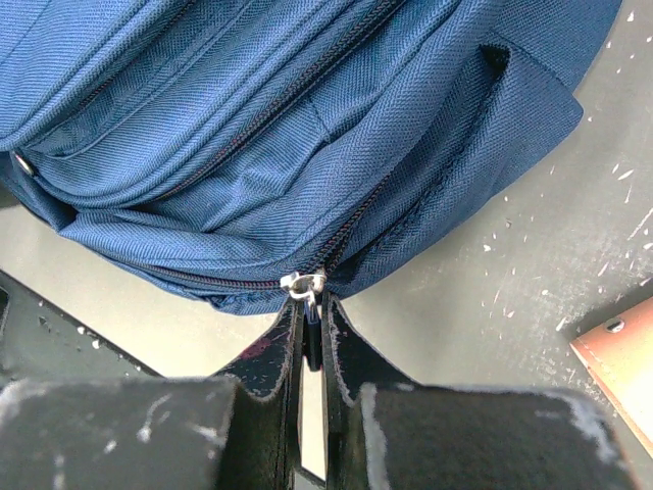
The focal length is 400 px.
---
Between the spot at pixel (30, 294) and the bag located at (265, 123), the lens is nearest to the bag located at (265, 123).
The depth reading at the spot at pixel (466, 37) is 112 millimeters.
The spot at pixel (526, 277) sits 164 millimeters from the camera.
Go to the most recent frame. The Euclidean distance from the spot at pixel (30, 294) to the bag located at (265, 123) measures 260 millimeters.
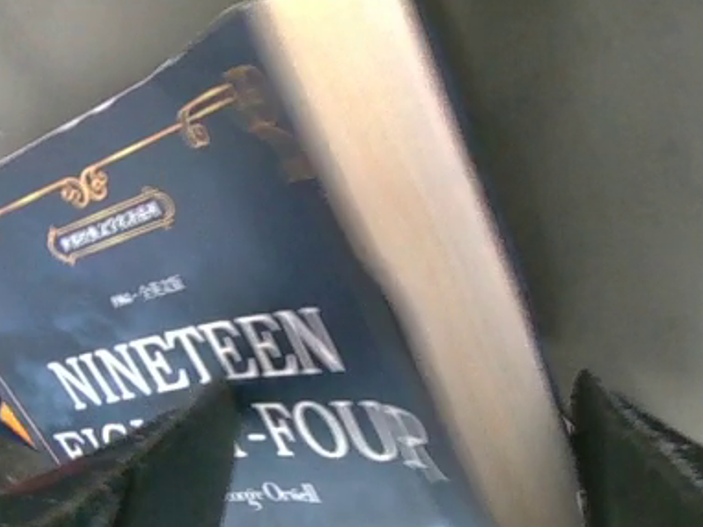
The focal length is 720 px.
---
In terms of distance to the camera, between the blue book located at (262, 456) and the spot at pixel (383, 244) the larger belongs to the blue book located at (262, 456).
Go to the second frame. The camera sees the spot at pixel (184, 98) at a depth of 120 millimeters.
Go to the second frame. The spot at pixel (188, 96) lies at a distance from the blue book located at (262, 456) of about 74 millimeters.
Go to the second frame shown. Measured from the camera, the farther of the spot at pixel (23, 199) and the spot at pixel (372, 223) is the spot at pixel (23, 199).
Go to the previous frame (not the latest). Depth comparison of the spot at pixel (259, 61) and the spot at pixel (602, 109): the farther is the spot at pixel (602, 109).
